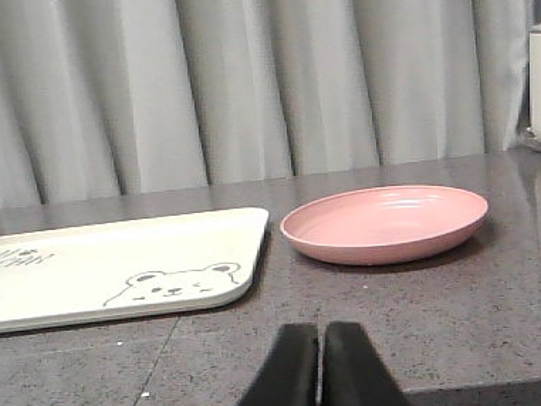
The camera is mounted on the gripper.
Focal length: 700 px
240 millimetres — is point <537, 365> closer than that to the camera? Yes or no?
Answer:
No
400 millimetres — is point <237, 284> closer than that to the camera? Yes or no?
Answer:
No
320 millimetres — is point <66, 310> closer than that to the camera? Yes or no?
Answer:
No
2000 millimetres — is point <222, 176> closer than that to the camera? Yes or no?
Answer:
Yes
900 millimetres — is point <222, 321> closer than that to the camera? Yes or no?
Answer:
Yes
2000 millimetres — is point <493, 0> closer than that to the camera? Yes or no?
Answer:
Yes
